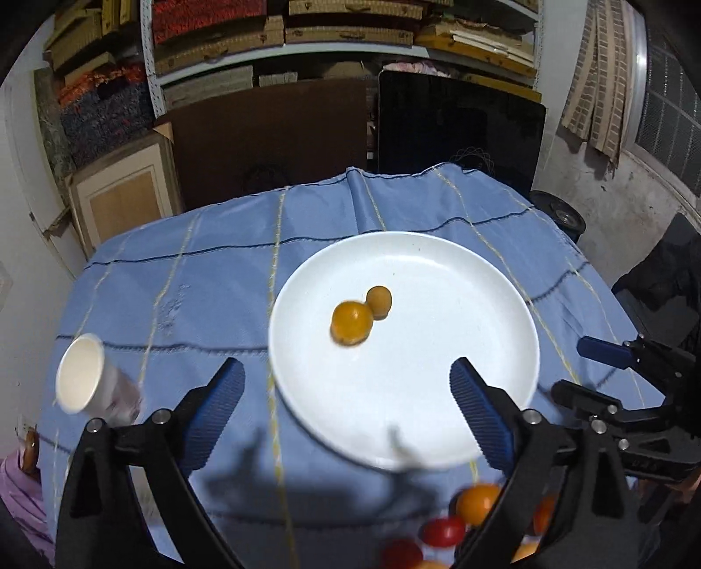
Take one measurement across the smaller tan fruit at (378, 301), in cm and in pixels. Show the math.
Physical size ~ 3.3 cm
Endpoints: (378, 286), (378, 320)
Apparent size = 320 - 286 = 34 px
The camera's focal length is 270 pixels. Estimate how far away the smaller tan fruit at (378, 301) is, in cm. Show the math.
Depth = focal length * physical size / apparent size = 270 * 3.3 / 34 = 26.2 cm
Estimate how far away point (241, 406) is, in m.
0.210
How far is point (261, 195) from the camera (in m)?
0.435
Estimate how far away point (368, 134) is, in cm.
106.3
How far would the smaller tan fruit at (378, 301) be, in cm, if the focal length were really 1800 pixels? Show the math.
Depth = focal length * physical size / apparent size = 1800 * 3.3 / 34 = 174.7 cm
